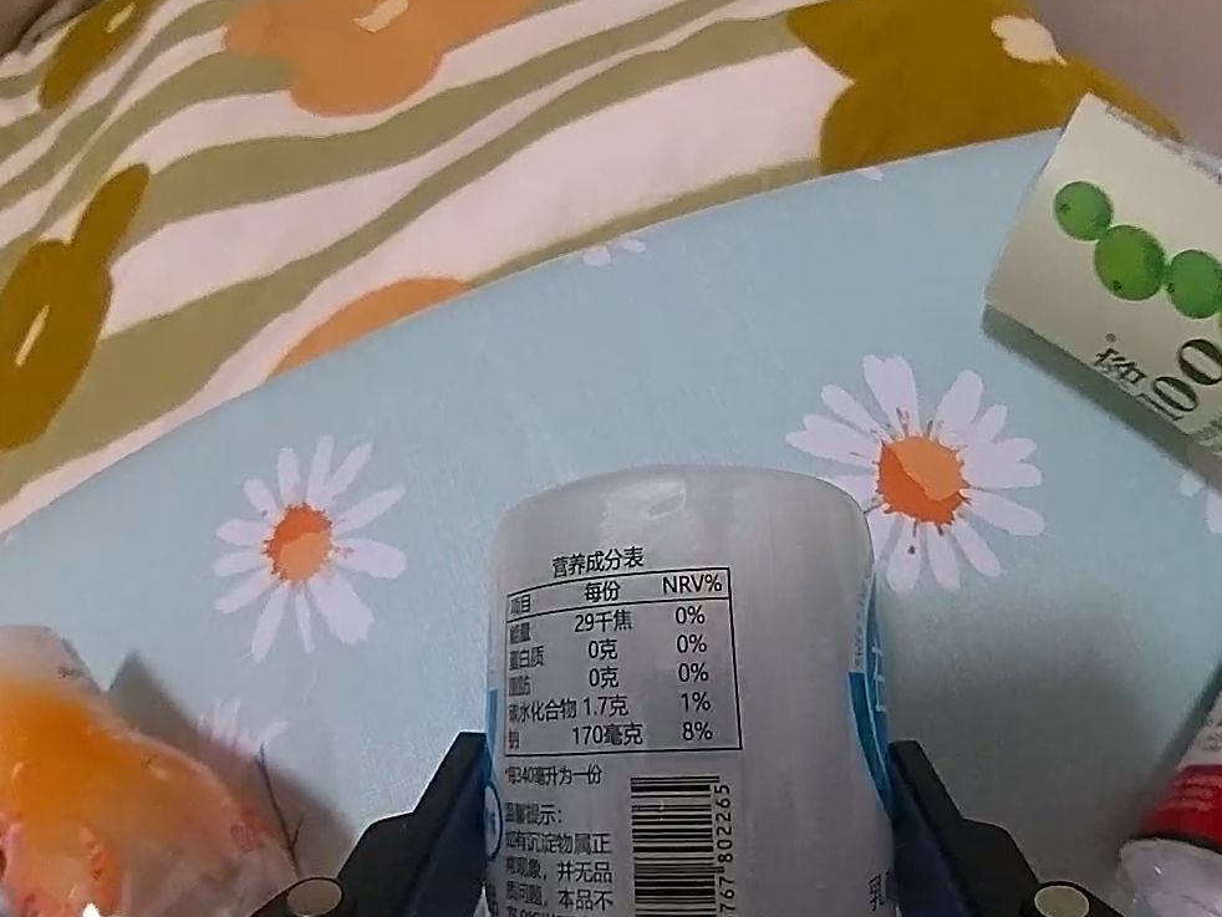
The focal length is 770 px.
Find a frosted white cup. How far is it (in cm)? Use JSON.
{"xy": [686, 754], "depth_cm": 8.5}
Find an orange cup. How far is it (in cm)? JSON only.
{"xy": [76, 779], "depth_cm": 10.1}
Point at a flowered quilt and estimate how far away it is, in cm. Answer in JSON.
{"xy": [387, 70], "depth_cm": 48.6}
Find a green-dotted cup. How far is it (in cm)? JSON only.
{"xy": [1196, 331], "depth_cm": 13.3}
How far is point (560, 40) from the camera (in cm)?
47.6
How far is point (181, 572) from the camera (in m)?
0.166
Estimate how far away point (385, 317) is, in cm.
32.8
